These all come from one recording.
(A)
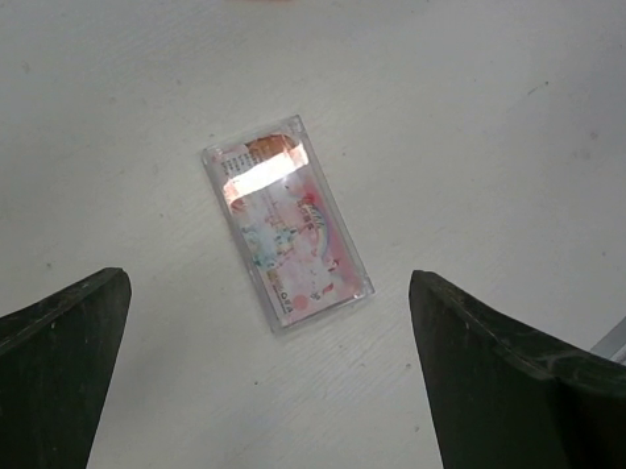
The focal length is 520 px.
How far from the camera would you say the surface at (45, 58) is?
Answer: 29.7 cm.
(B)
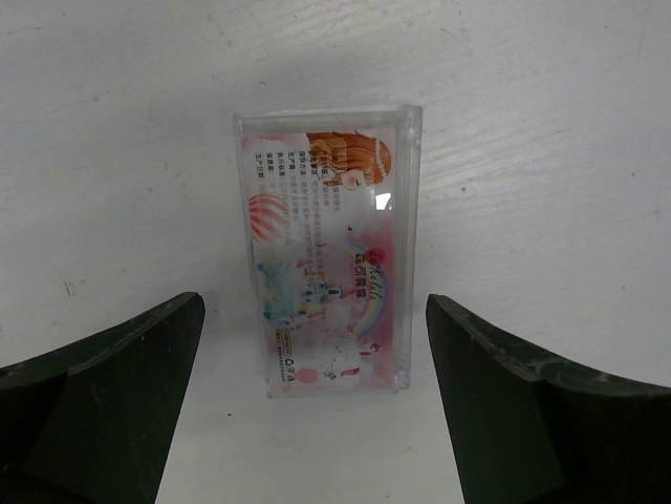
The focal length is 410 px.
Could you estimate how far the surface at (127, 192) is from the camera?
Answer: 15.3 cm.
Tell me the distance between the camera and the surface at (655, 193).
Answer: 15.8 cm.
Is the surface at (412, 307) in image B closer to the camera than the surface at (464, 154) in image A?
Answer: Yes.
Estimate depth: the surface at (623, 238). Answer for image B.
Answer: 16.5 cm.
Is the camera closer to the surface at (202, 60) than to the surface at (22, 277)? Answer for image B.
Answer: Yes.
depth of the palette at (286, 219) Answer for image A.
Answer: 30.1 cm.
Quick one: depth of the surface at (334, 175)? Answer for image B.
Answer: 13.9 cm.
